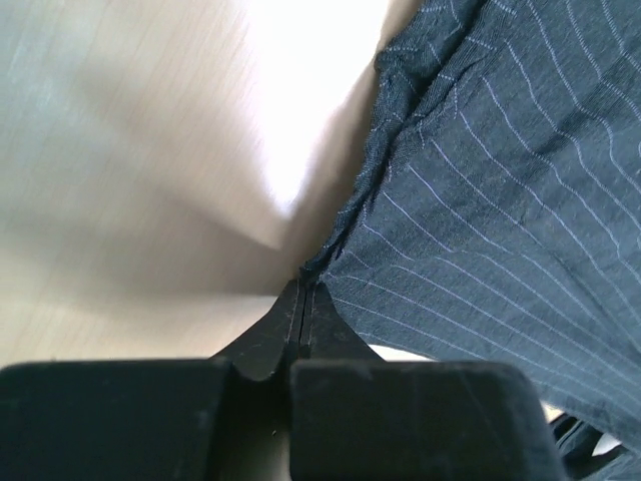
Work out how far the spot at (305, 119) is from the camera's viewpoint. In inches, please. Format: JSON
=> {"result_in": 4.5}
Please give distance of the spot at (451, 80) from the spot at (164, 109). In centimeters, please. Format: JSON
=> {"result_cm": 8.6}
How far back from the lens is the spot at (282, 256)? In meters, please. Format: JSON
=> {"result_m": 0.140}
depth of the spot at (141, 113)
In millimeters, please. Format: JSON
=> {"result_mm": 99}
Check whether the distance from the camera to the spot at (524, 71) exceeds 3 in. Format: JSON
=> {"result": true}
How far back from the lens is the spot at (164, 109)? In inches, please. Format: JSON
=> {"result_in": 4.0}
